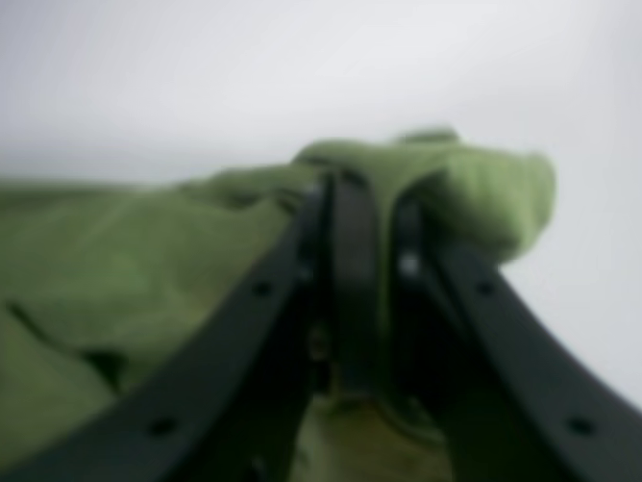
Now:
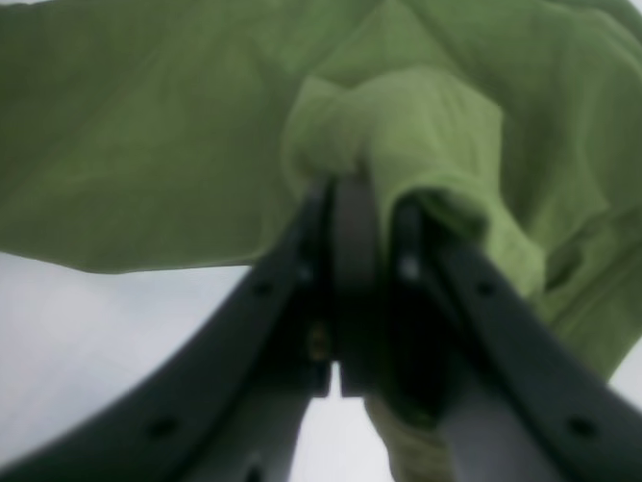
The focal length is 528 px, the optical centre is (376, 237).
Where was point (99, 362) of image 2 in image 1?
out of view
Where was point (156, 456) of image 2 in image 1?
on the gripper
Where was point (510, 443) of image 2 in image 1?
on the gripper
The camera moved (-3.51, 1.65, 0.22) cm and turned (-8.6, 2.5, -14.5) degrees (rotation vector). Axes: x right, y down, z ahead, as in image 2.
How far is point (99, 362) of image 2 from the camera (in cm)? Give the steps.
Match in image 1: out of view, so can't triangulate
Depth ≈ 30.9 cm
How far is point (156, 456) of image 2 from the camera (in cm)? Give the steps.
Match in image 1: it moves with the camera, so can't triangulate
Depth ≈ 5.4 cm
